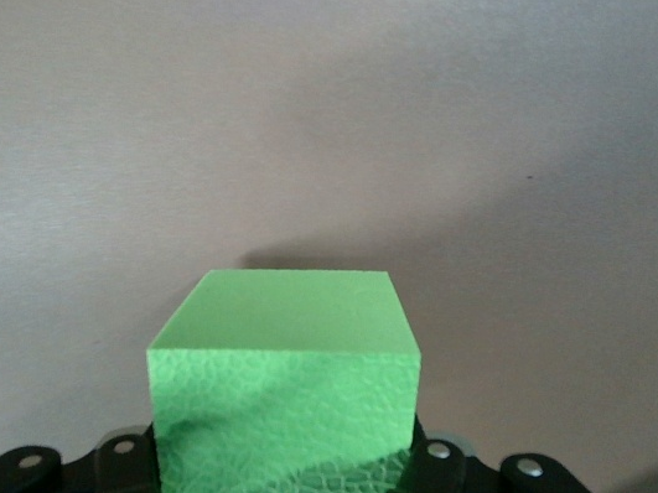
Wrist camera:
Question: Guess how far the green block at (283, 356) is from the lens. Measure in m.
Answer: 0.107 metres

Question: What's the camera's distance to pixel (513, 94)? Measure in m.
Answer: 0.167 metres

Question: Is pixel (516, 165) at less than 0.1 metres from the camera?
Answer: Nope

